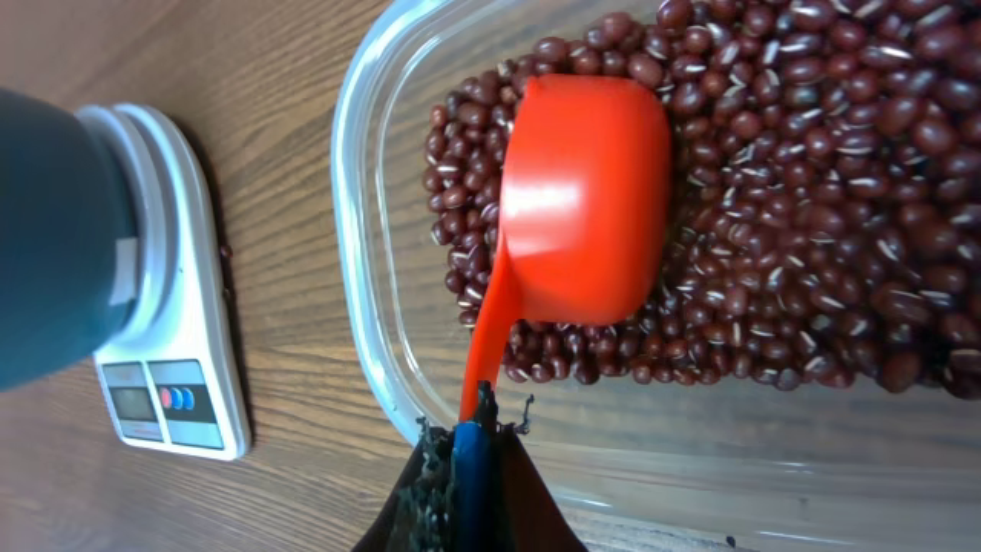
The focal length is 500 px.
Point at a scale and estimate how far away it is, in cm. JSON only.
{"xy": [164, 362], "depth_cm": 30.0}
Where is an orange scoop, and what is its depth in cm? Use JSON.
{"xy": [587, 169], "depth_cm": 10.7}
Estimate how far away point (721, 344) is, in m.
0.124
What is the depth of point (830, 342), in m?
0.109
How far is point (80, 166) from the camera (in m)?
0.238
